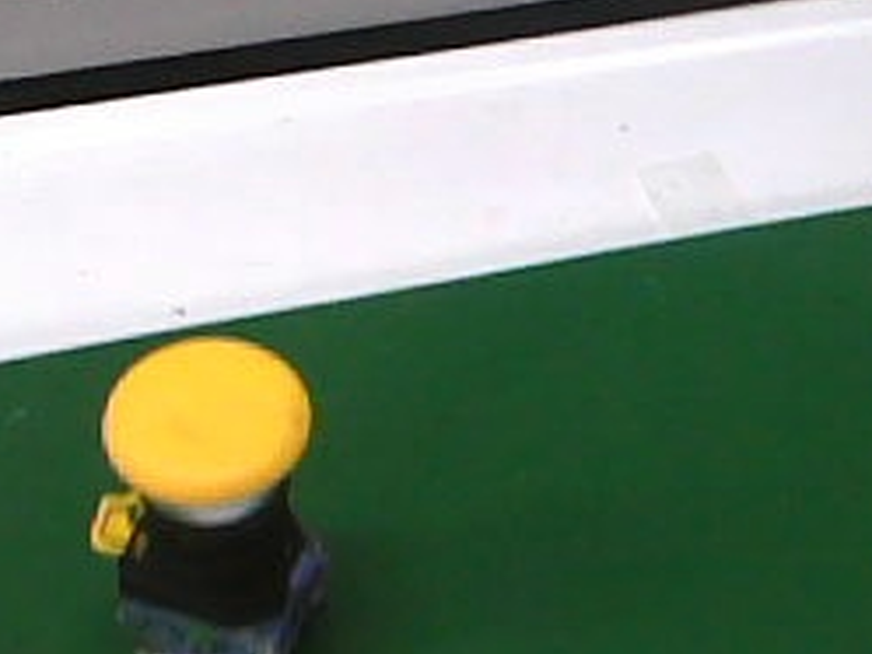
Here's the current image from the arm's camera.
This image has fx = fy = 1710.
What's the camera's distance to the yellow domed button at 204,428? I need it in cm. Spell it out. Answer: thirty-two centimetres
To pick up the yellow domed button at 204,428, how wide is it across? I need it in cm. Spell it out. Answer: four centimetres
